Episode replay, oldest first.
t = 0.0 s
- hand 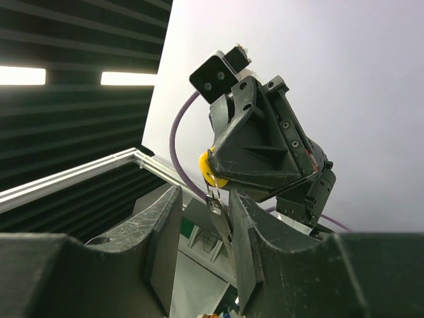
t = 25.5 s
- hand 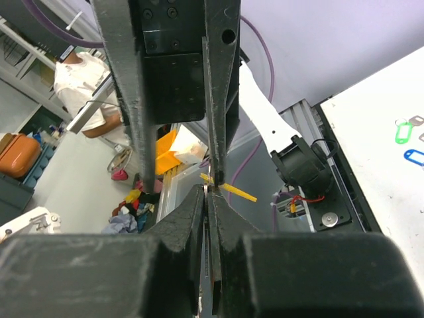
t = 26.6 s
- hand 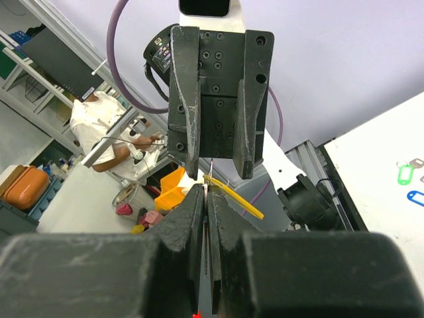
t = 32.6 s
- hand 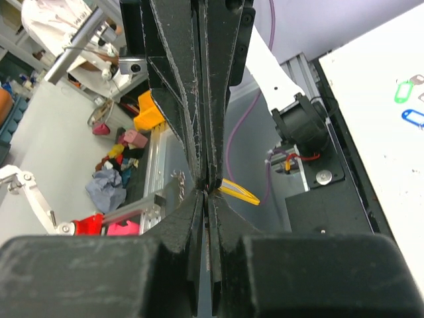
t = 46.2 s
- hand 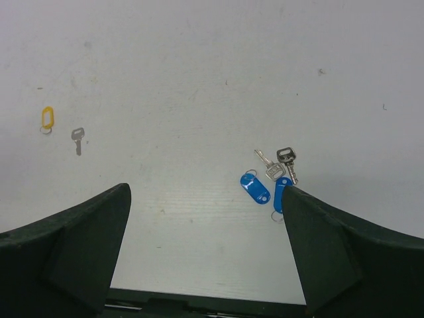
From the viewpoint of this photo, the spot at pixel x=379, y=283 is six centimetres away.
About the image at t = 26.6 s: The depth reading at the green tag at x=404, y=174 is fifty-two centimetres.
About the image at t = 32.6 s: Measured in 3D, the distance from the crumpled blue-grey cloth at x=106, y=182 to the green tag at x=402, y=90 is two hundred twenty-two centimetres.
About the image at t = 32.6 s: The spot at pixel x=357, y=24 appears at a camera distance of sixty-four centimetres.
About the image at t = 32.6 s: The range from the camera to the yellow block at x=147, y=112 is ninety-three centimetres.
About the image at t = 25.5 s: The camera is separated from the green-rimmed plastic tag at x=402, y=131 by fifty centimetres.
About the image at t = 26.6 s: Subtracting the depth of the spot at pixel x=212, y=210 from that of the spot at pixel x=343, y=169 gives fifty-two centimetres.
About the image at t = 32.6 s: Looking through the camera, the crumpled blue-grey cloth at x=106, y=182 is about two hundred twenty-eight centimetres away.
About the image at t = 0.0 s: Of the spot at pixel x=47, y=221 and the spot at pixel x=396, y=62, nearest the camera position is the spot at pixel x=396, y=62.
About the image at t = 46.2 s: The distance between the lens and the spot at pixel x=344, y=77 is thirty-eight centimetres.
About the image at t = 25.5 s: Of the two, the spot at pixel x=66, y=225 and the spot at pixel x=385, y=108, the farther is the spot at pixel x=66, y=225.
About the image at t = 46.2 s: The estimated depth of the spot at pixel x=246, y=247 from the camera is thirty-three centimetres.
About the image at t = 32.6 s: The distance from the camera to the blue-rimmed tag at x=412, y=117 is forty-six centimetres.
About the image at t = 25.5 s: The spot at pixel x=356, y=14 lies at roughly fifty-eight centimetres from the camera.
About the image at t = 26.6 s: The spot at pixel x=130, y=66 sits sixty-four centimetres from the camera.
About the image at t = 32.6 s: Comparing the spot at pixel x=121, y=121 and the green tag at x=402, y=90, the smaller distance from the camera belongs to the green tag at x=402, y=90.
